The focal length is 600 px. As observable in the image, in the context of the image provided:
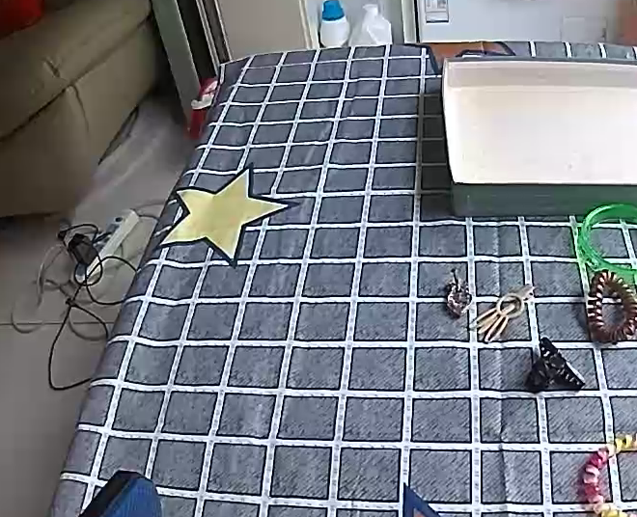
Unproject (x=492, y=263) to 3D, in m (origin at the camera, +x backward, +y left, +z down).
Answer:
(-0.439, -0.132, 0.003)

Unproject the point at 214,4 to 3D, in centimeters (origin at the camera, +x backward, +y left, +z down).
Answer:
(-129.5, 25.6, -59.3)

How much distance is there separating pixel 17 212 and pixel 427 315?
1278mm

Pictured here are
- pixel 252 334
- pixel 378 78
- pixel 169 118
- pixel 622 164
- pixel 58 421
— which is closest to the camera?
pixel 252 334

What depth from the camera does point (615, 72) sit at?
1.856 feet

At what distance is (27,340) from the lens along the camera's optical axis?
124.5 centimetres

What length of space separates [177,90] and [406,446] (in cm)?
146.3

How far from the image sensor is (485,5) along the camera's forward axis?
155.3 centimetres

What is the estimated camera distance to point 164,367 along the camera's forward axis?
43.3 centimetres

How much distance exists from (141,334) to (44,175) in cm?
97.8

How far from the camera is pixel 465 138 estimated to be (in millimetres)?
546

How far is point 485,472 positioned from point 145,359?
0.264 meters

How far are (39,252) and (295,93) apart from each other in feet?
3.463

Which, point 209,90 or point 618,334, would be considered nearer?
point 618,334

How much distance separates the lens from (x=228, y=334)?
441 millimetres

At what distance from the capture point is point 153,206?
146.2cm

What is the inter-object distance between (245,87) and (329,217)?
26.3 centimetres

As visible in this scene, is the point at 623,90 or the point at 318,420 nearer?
the point at 318,420

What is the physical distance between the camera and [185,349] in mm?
439

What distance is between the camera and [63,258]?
54.87 inches

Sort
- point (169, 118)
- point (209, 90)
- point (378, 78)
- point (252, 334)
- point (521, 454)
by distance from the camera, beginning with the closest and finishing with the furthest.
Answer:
point (521, 454) < point (252, 334) < point (378, 78) < point (209, 90) < point (169, 118)

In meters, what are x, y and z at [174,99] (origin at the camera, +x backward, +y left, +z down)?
(-1.716, 0.441, -0.476)
